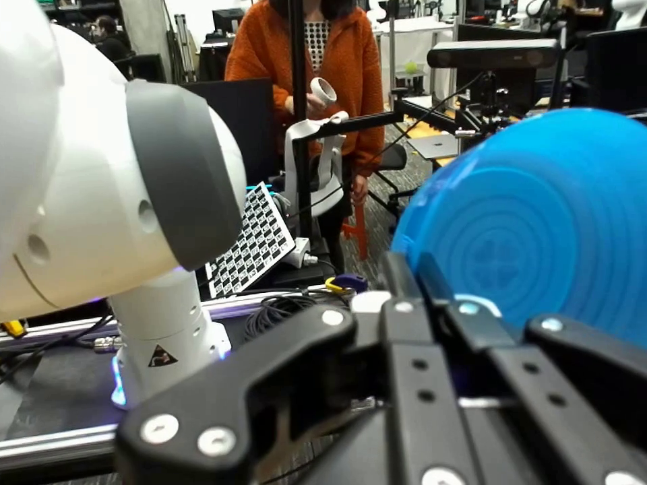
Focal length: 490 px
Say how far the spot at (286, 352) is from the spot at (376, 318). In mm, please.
about 31 mm

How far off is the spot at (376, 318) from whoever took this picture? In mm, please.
about 130 mm

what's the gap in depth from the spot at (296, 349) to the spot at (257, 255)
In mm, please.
about 940 mm

